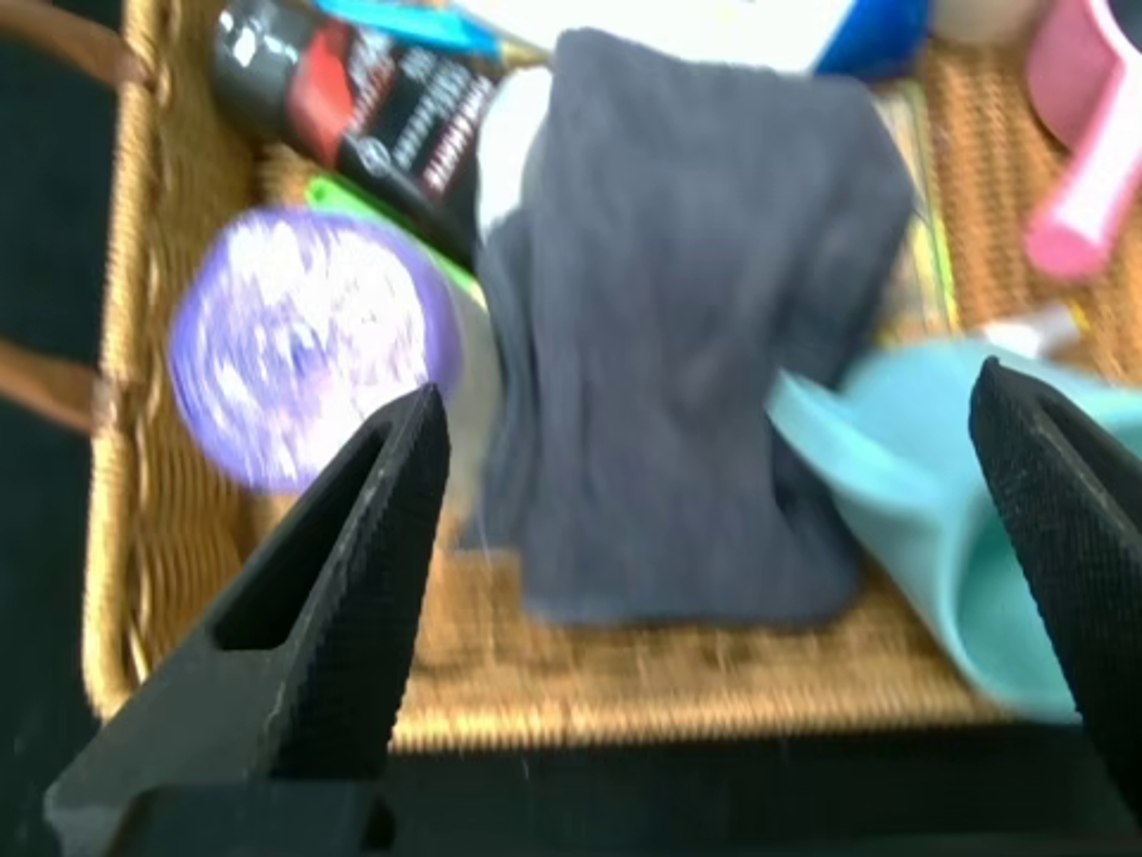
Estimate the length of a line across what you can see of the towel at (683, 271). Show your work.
True size ≈ 16.4 cm
Edges: (631, 622), (714, 66)
Size in pixels = √((714 − 631)² + (622 − 66)²) = 562 px
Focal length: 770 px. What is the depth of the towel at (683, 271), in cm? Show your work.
Distance from the camera = focal length × true size ÷ size in pixels = 770 × 16.4 ÷ 562 = 22.5 cm
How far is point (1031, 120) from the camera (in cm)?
29.6
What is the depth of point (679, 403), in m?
0.22
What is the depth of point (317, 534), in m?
0.09
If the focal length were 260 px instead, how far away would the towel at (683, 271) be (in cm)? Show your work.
Distance from the camera = focal length × true size ÷ size in pixels = 260 × 16.4 ÷ 562 = 7.6 cm
